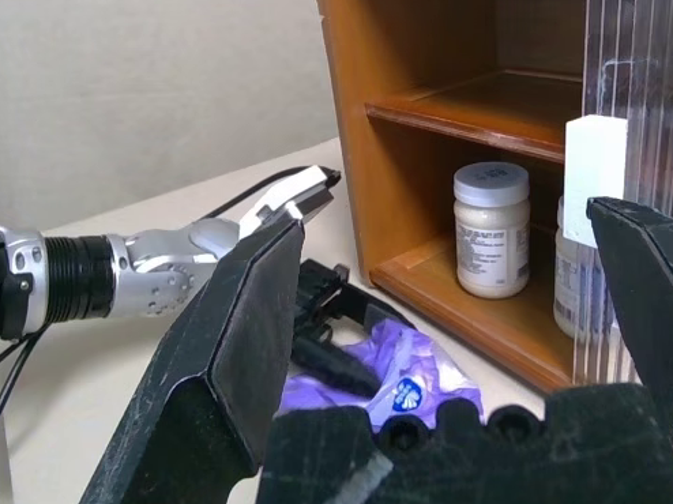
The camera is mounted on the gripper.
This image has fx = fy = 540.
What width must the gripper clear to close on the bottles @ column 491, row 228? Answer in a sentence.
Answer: Side to side, the width of the bottles @ column 491, row 228 is about 53 mm.
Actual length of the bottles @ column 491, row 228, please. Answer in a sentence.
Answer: Physically, the bottles @ column 491, row 228 is about 99 mm in length.
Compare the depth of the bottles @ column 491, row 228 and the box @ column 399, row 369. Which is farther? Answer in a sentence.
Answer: As for the bottles @ column 491, row 228 and the box @ column 399, row 369, the farther away is the bottles.
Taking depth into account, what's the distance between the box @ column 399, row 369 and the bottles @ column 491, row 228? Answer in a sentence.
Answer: A straight line from the box @ column 399, row 369 to the bottles @ column 491, row 228 would be 119 mm long.
